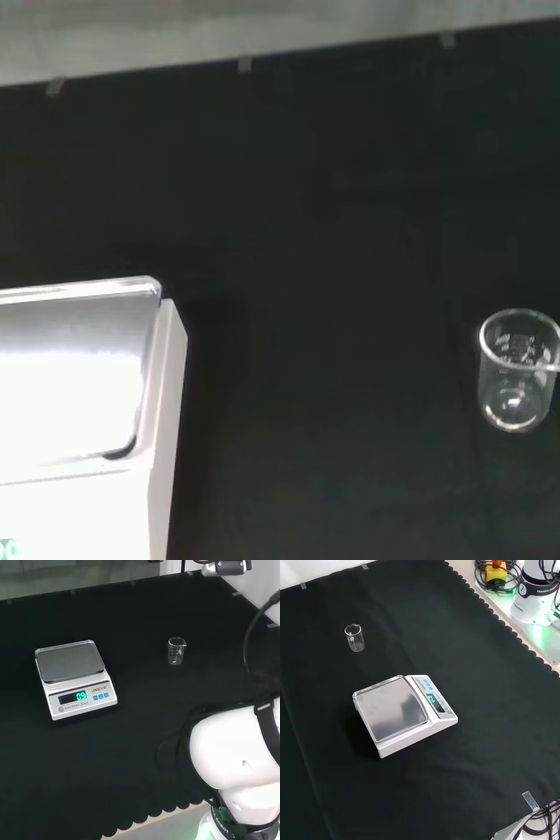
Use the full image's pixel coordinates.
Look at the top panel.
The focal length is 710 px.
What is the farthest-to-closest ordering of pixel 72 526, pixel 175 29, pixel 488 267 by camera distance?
pixel 175 29
pixel 488 267
pixel 72 526

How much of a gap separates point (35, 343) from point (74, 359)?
0.129 ft

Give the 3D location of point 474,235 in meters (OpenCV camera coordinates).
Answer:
(0.182, -0.042, 0.665)

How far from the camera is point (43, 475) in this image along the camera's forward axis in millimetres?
465

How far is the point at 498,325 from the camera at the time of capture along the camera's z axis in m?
0.50

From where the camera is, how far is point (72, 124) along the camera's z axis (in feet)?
2.96

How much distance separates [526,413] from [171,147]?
51.7cm

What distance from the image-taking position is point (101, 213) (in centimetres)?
76.2

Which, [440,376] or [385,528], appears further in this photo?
[440,376]

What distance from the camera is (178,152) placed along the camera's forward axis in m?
0.83

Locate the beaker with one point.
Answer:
[519, 370]

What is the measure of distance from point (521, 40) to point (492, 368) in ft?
1.98

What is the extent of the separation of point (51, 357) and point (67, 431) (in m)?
0.07

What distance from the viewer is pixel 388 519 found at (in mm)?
477

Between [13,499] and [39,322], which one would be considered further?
[39,322]

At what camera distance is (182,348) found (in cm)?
58.4

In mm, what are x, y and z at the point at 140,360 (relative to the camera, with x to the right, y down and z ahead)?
(-99, 58, 512)

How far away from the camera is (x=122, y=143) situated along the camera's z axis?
85.7cm
